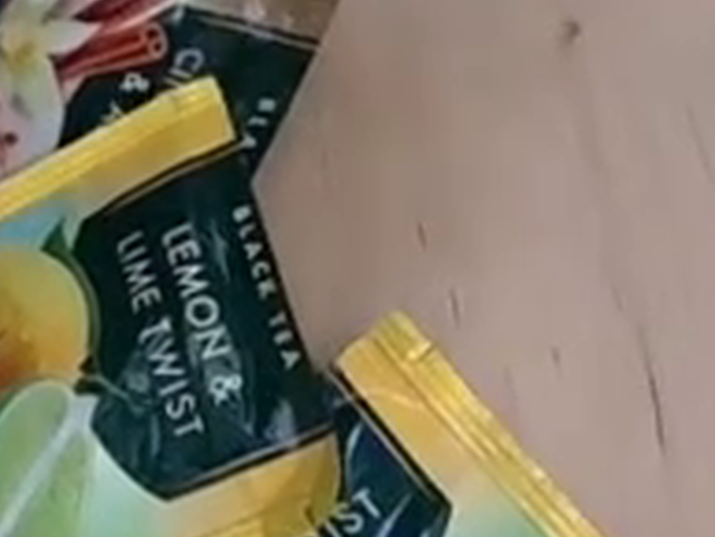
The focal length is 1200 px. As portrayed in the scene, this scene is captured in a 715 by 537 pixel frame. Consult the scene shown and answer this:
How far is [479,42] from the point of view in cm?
17.7

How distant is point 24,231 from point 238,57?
3.9cm

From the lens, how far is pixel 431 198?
169 mm

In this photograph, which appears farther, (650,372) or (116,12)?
(116,12)

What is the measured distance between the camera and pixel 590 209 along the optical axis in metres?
0.165

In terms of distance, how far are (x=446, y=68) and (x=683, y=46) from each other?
1.16 inches

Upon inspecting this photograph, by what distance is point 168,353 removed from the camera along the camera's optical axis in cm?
15.5

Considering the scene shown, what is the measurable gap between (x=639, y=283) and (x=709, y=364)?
1.3 cm

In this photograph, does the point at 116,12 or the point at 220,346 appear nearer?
the point at 220,346

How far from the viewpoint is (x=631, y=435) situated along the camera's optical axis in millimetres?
153

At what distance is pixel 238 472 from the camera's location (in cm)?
14.9

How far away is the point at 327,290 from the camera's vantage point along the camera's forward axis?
16.6 cm

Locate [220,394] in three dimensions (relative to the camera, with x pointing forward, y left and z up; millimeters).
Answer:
(153, 18, -16)

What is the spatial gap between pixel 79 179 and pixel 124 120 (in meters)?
0.011

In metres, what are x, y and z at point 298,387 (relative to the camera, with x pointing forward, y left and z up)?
(0.152, 0.008, -0.015)

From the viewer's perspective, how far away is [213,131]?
0.551 ft
